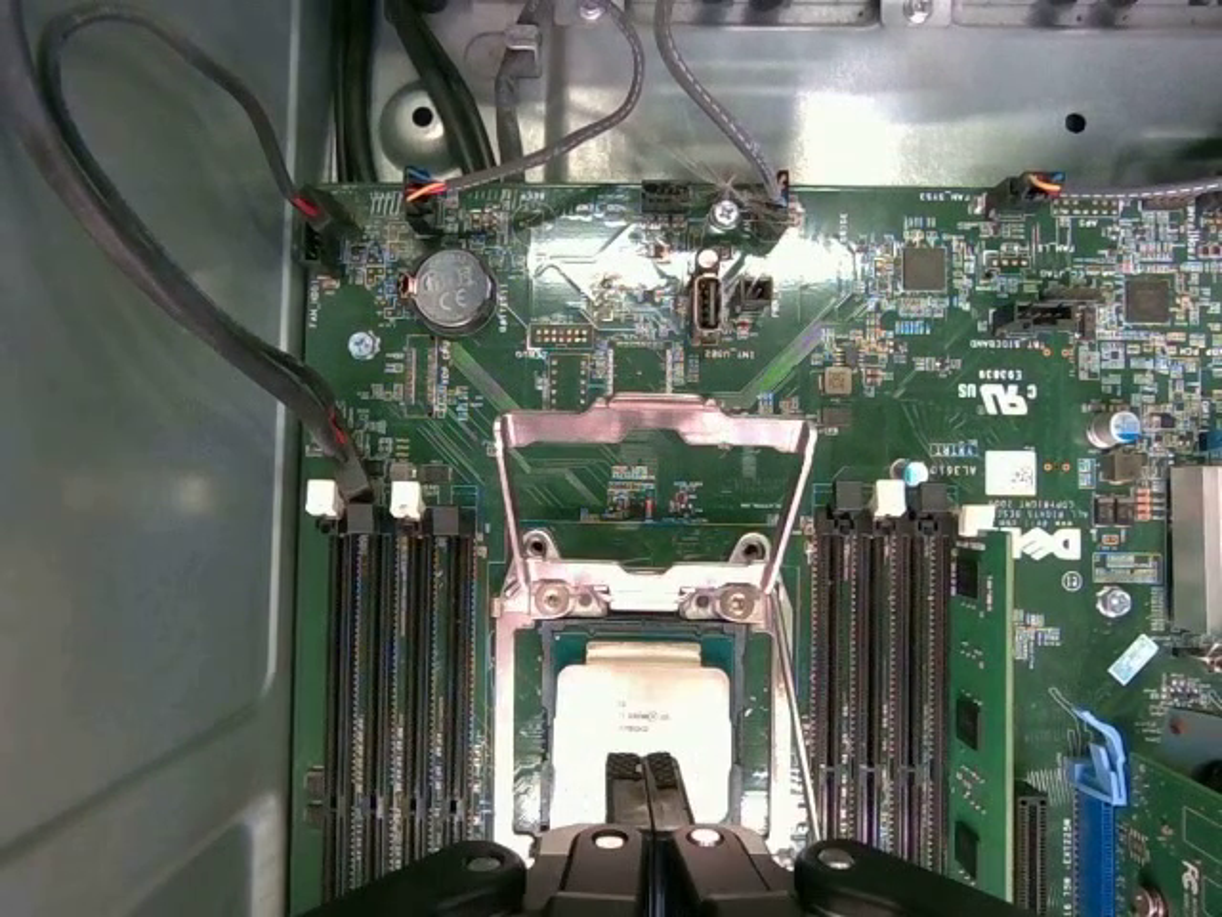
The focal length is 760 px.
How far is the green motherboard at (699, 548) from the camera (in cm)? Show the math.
True span ≈ 22.4 cm
Endpoints: (301, 547), (1172, 550)
Span in pixels = √((1172 - 301)² + (550 - 547)²) = 871 px
Distance from the camera = focal length · true span / span in pixels = 760 · 22.4 / 871 = 19.5 cm
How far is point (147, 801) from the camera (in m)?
0.141
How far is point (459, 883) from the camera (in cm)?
9.1
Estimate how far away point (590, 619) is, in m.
0.190
